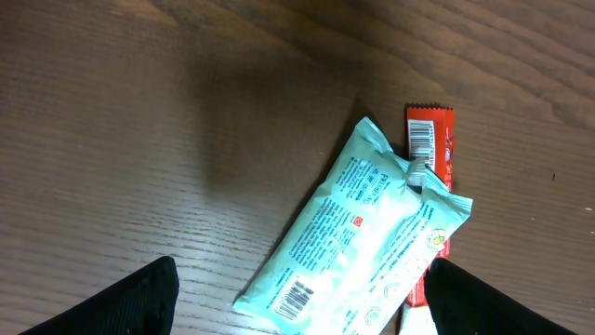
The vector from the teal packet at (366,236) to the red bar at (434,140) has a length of 0.073 meters.
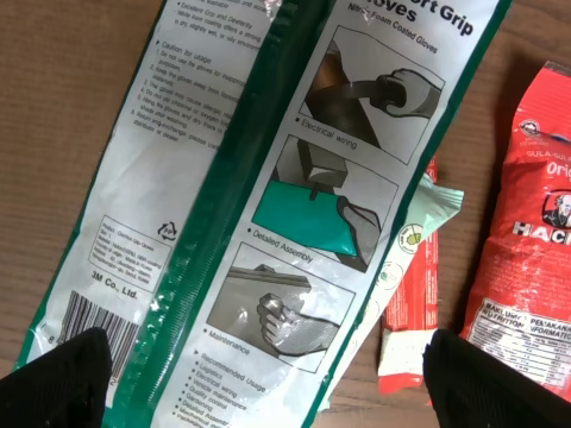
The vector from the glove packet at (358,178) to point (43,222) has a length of 0.145 meters.
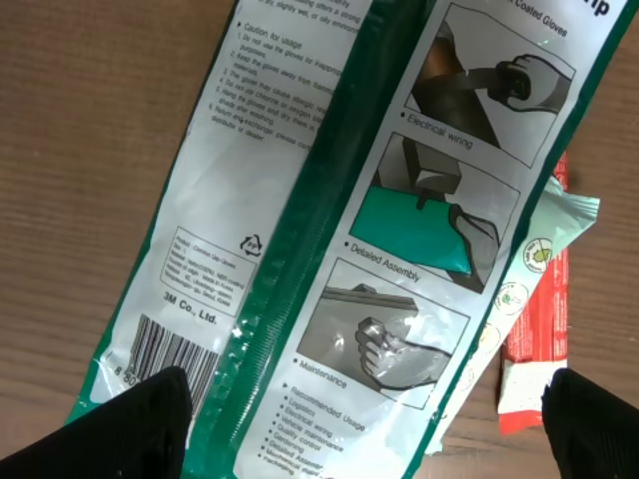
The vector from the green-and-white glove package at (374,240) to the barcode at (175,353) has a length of 0.088 meters.
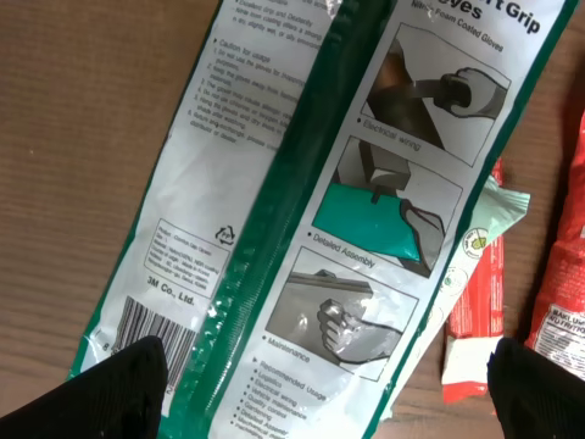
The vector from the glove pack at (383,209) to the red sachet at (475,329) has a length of 0.084 meters.
